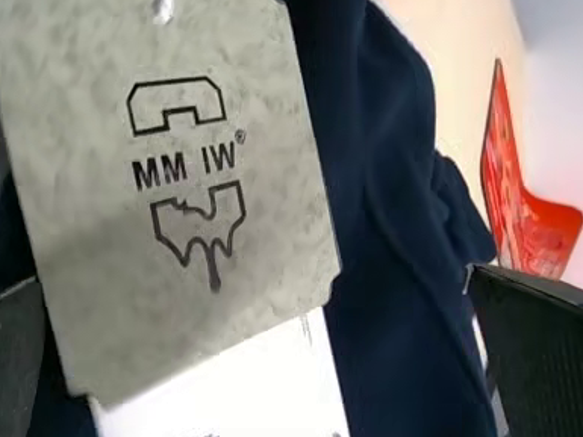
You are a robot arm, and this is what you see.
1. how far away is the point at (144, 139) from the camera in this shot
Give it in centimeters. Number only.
10.4
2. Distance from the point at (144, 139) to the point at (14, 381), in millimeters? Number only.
47
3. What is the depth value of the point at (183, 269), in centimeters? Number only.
10.9
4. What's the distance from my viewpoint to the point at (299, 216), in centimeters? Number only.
13.2
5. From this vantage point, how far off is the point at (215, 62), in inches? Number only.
4.6
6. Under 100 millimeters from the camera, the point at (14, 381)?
Yes
